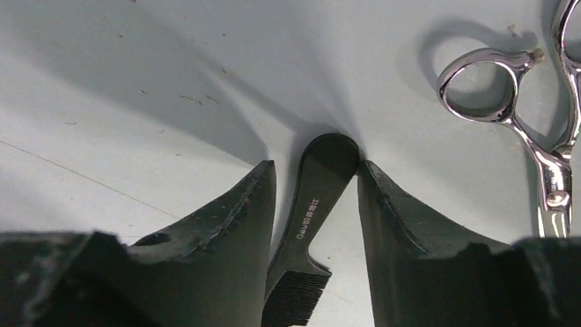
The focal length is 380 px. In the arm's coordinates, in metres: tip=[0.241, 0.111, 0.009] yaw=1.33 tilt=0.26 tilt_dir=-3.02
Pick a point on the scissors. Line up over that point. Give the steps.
Scissors: at (552, 160)
Where the gripper would land: (316, 170)
Gap right in the image ≈ 0.085 m
Gap up in the image ≈ 0.013 m
Image right, in the arm's axes = (cos(yaw), sin(yaw)) = (cos(1.33), sin(1.33)) = (0.238, 0.971)
Image up, in the arm's axes = (-sin(yaw), cos(yaw)) = (-0.971, 0.238)
Move = gap right × image right + gap up × image up = 0.085 × (0.238, 0.971) + 0.013 × (-0.971, 0.238) = (0.008, 0.086) m
Goal = tip + move = (0.241, 0.111) + (0.008, 0.086) = (0.249, 0.197) m
Length of the move = √(0.008² + 0.086²) = 0.086 m
Already lined up (within 0.02 m)? 0.086 ≥ 0.02, so no
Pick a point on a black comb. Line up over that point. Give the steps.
Black comb: at (297, 277)
Where the gripper would land: (316, 170)
Gap right in the image ≈ -0.010 m
Gap up in the image ≈ -0.078 m
Image right, in the arm's axes = (cos(yaw), sin(yaw)) = (cos(1.33), sin(1.33)) = (0.238, 0.971)
Image up, in the arm's axes = (-sin(yaw), cos(yaw)) = (-0.971, 0.238)
Move = gap right × image right + gap up × image up = -0.010 × (0.238, 0.971) + (-0.078) × (-0.971, 0.238) = (0.073, -0.028) m
Goal = tip + move = (0.241, 0.111) + (0.073, -0.028) = (0.314, 0.083) m
Length of the move = √(0.073² + (-0.028)²) = 0.078 m
Already lined up (within 0.02 m)? 0.078 ≥ 0.02, so no
